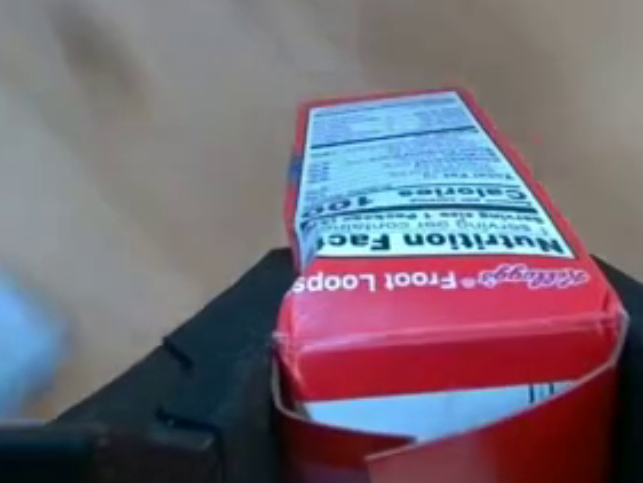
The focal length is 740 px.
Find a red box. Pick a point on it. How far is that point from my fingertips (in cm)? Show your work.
Where the fingertips would meet: pixel (437, 279), depth ~ 10.9 cm
Red box: pixel (449, 335), depth ~ 7.4 cm
Forward = object depth - fingertip depth = 7.4 - 10.9 = -3.5 cm
Right of the fingertips ~ -0.2 cm
Down from the fingertips ~ 0.0 cm
Distance = sqrt(forward**2 + right**2 + down**2) = sqrt((-3.5)**2 + (-0.2)**2 + 0.0**2) = 3.5 cm
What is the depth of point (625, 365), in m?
0.079
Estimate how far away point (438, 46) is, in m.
0.273
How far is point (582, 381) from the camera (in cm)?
7.6
